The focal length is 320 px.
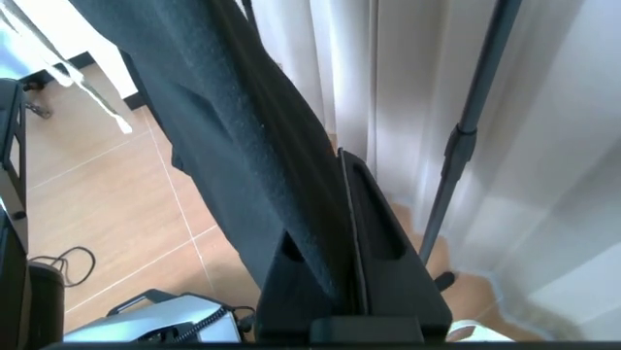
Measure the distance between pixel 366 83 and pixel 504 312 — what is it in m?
0.89

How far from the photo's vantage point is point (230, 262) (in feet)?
4.15

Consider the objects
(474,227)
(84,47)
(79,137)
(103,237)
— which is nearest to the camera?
(474,227)

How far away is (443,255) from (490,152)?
583 mm

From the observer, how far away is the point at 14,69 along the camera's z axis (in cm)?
217.6

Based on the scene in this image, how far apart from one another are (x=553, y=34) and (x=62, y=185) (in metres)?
2.06

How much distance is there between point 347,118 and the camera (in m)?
1.26

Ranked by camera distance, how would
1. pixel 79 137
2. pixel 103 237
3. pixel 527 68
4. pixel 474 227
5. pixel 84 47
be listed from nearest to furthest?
pixel 527 68 → pixel 474 227 → pixel 103 237 → pixel 79 137 → pixel 84 47

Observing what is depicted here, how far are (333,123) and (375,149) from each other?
1.221 ft

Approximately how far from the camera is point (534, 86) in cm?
52.8

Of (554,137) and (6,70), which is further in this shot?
(6,70)

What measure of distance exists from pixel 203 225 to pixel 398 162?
34.58 inches

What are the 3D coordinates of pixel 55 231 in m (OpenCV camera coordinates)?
(-1.195, 0.254, 1.441)

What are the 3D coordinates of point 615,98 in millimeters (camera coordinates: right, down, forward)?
(482, -125, 482)

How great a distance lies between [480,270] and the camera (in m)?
1.09

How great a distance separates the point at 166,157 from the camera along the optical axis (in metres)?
1.67

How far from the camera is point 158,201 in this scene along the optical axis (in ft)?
4.90

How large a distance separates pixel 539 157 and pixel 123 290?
1445 millimetres

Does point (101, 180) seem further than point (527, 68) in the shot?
Yes

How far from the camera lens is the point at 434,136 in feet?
2.86

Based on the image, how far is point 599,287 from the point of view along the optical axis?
0.67 m

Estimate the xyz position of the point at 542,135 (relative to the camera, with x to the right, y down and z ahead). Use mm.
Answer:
(443, -80, 582)

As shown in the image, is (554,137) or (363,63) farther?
(363,63)
